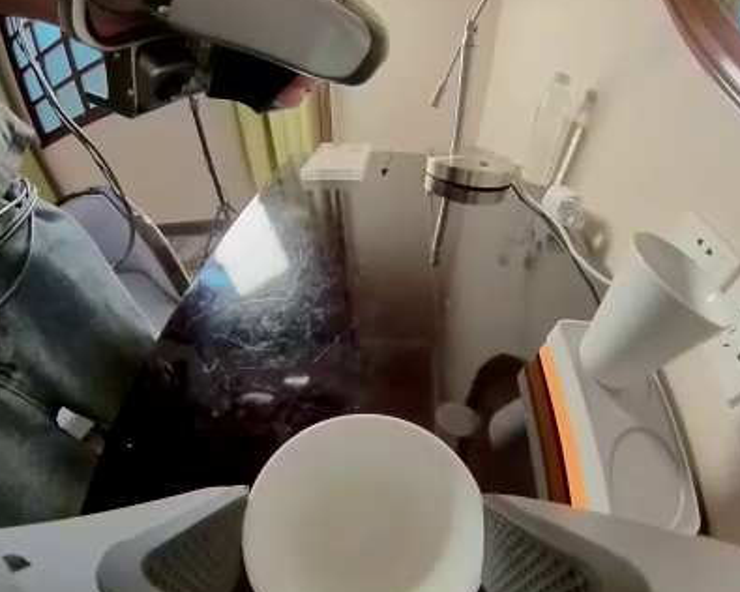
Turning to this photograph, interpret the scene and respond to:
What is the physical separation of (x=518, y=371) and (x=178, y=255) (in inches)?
75.50

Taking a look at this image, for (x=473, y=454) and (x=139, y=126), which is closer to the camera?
(x=473, y=454)

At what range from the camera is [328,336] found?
10.11 inches

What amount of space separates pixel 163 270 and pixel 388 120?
953mm

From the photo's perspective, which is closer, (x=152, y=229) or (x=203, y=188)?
(x=152, y=229)

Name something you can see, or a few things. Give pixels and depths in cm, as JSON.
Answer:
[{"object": "white cup", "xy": [366, 532], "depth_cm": 7.6}]

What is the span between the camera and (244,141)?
1222 millimetres

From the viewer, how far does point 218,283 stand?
0.313 meters

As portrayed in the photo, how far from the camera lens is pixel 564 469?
159 mm

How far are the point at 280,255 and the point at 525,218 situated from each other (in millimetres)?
384

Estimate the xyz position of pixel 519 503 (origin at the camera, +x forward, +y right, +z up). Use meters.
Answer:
(0.063, 0.045, -0.059)

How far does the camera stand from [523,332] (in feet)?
0.863

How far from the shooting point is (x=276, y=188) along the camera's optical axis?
500 mm

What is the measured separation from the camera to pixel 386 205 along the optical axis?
44.3 cm

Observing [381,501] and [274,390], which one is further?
[274,390]

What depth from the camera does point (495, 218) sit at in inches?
16.86

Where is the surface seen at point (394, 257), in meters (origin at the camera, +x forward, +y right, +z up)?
(0.344, 0.029, 0.047)

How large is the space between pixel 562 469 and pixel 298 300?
0.283 meters
